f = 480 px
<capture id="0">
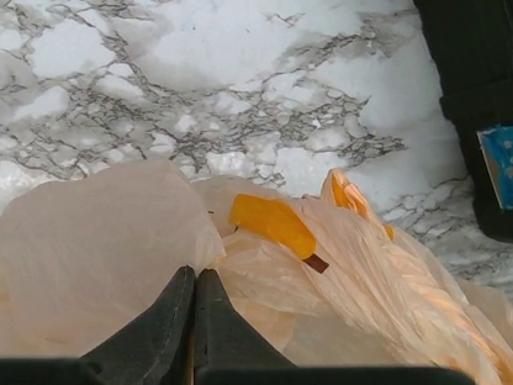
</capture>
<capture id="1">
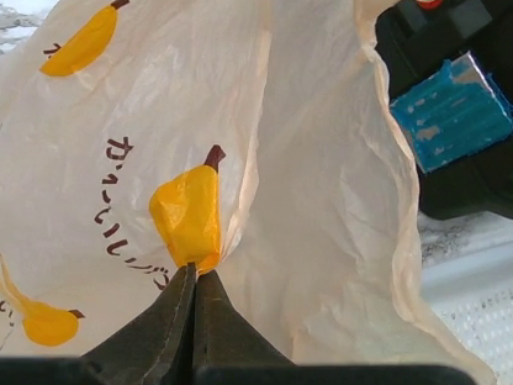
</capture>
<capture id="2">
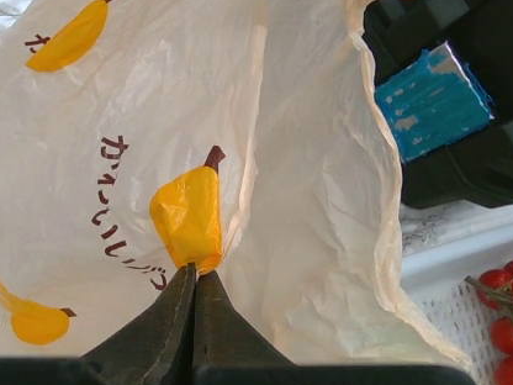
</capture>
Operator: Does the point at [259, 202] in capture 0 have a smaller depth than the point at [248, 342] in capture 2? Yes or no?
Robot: No
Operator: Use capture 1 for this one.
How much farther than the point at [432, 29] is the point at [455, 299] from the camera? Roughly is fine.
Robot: 11 cm
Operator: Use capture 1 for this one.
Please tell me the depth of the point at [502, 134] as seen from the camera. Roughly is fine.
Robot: 36 cm
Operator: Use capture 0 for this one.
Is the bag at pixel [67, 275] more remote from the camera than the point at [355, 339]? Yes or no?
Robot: Yes
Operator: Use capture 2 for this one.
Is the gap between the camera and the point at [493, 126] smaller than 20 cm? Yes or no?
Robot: No
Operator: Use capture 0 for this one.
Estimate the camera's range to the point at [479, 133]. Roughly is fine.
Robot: 39 cm
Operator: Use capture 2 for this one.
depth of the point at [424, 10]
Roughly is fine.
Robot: 35 cm
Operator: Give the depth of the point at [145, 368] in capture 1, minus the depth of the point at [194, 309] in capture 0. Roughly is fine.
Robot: -4 cm
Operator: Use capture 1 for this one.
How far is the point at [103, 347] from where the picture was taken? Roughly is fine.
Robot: 8 cm
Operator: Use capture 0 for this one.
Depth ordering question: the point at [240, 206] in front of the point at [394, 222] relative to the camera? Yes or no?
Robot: Yes
